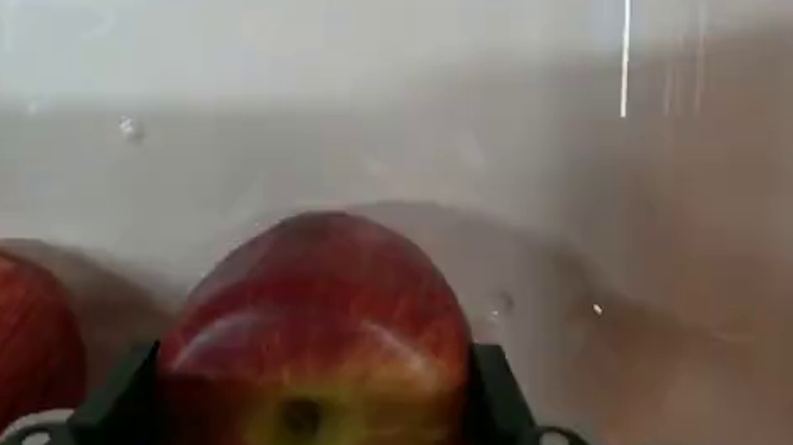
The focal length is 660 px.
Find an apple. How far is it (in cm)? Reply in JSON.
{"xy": [313, 357], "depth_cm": 12.4}
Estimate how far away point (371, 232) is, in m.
0.165
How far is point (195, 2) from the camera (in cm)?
17.4
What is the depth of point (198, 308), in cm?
13.4
